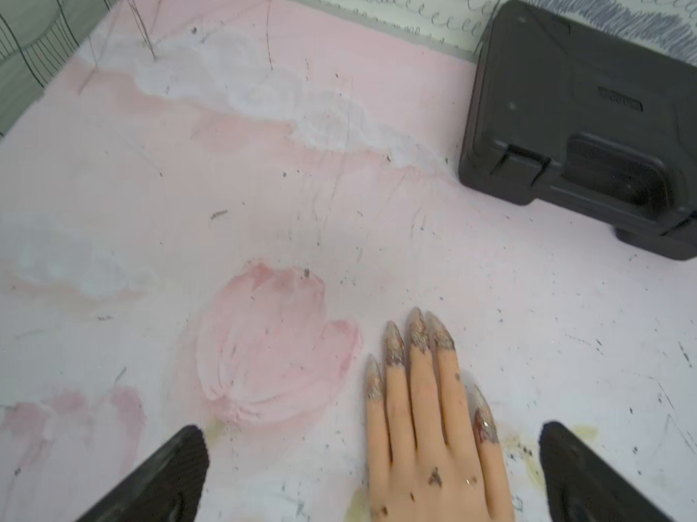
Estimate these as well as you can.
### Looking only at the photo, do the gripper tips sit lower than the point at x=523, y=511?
no

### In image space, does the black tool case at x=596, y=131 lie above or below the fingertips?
above

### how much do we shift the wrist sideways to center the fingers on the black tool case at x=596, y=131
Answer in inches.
7.3 inches to the right

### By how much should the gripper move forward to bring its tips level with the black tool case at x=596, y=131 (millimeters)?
231 millimeters

